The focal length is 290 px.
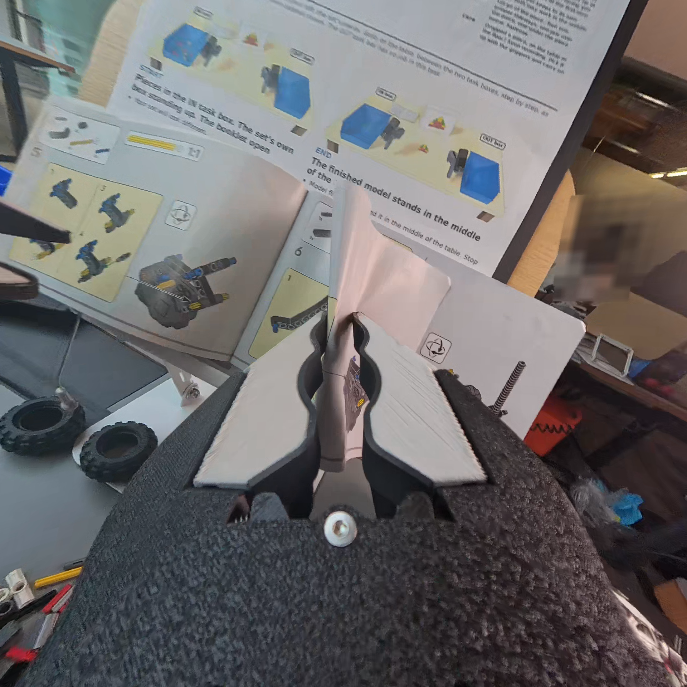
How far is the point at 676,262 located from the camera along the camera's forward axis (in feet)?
3.627

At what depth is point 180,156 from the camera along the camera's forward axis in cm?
18.8

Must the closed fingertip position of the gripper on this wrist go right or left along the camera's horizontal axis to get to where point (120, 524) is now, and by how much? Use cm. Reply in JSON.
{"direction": "left", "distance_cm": 4.3}

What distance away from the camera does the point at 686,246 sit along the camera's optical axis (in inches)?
99.39

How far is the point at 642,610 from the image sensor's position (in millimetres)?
187

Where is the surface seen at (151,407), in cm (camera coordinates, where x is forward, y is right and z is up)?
(32.7, -21.8, -7.2)

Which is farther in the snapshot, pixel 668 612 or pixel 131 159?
pixel 668 612

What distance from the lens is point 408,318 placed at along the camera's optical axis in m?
0.173

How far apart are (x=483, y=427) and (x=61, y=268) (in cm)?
25.9

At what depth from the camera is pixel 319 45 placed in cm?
18.4

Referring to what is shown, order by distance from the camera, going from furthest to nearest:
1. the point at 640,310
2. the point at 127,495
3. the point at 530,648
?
the point at 640,310
the point at 127,495
the point at 530,648

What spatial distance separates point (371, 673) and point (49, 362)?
1.466 feet

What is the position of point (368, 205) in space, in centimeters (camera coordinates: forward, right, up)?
(13.8, 1.2, 6.6)

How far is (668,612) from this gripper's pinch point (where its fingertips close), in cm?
56.3

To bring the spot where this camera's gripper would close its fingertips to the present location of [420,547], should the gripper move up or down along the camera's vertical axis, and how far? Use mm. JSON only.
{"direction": "down", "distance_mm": 49}

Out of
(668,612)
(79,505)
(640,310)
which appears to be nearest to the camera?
(79,505)

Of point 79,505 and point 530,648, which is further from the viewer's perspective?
point 79,505

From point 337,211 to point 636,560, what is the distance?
0.522 meters

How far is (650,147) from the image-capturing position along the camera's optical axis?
2911 mm

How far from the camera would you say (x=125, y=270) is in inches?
7.47

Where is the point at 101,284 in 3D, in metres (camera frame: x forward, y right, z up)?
(0.188, -0.158, 0.038)

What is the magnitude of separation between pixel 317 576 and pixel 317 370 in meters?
0.068

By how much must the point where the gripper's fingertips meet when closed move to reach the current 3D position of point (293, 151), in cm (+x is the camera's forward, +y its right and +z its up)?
(3.6, -3.3, 11.2)

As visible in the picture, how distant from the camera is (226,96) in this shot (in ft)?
0.620

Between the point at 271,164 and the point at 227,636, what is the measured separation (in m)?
0.214

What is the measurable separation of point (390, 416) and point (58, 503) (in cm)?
31.0
